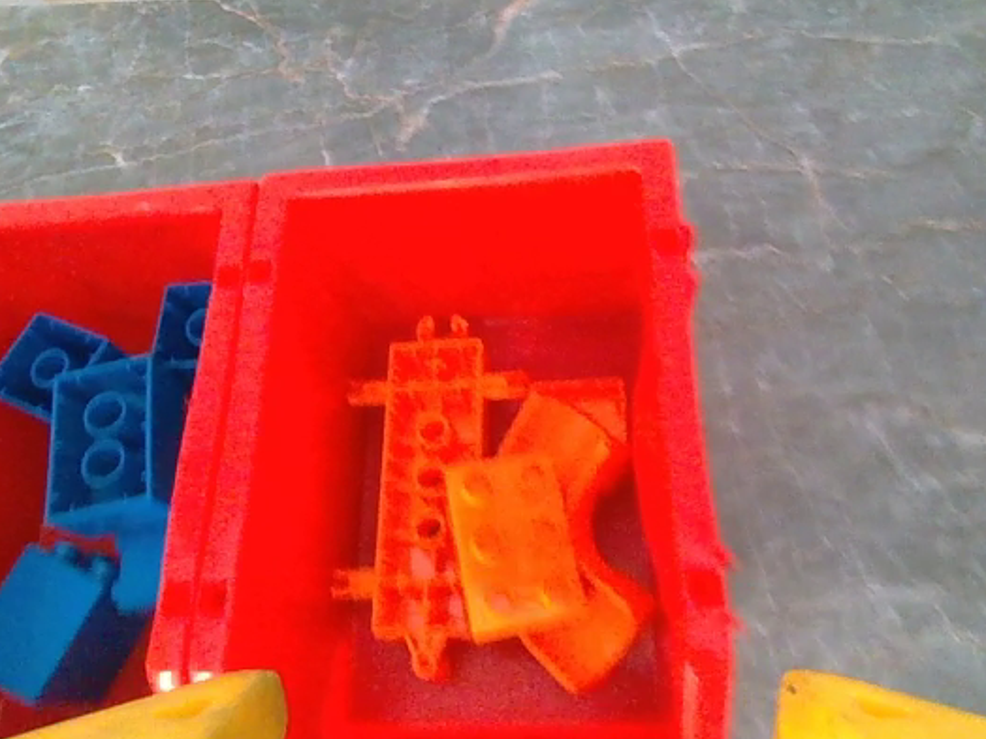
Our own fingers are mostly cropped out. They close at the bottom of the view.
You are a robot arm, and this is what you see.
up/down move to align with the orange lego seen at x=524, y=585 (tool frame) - 5 cm down
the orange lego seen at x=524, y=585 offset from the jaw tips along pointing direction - 9 cm
